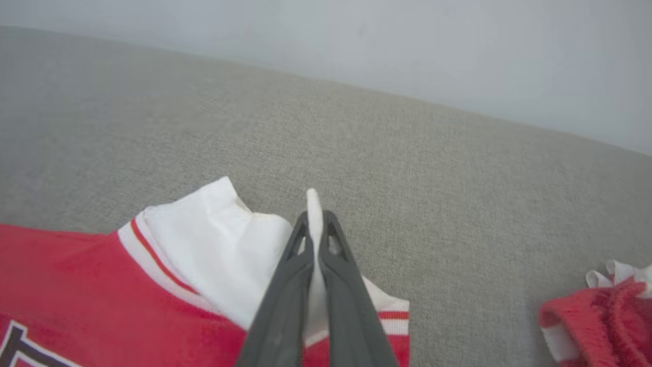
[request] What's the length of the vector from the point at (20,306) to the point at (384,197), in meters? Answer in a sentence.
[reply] The distance of the point at (20,306) from the point at (384,197) is about 0.208 m.
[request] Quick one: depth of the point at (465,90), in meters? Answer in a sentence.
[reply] The point at (465,90) lies at roughly 0.408 m from the camera.
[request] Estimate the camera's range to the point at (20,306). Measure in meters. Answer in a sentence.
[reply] The distance between the lens and the point at (20,306) is 0.126 m.
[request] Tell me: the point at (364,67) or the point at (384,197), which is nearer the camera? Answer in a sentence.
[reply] Comparing the point at (364,67) with the point at (384,197), the nearer to the camera is the point at (384,197).
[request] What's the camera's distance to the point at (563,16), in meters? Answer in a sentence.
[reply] The point at (563,16) appears at a camera distance of 0.308 m.
